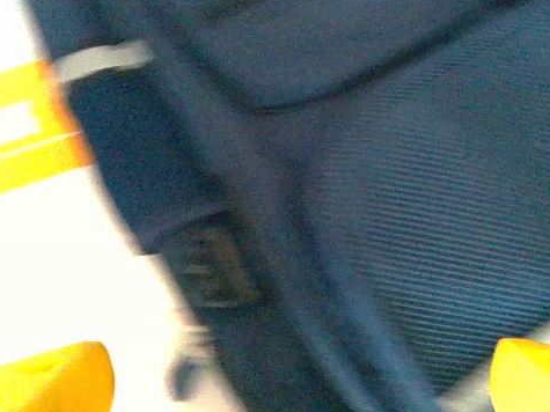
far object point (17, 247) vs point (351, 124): point (17, 247)
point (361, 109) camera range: 6.2 inches
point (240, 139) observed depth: 6.6 inches
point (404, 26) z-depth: 6.6 inches
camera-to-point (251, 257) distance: 6.9 inches
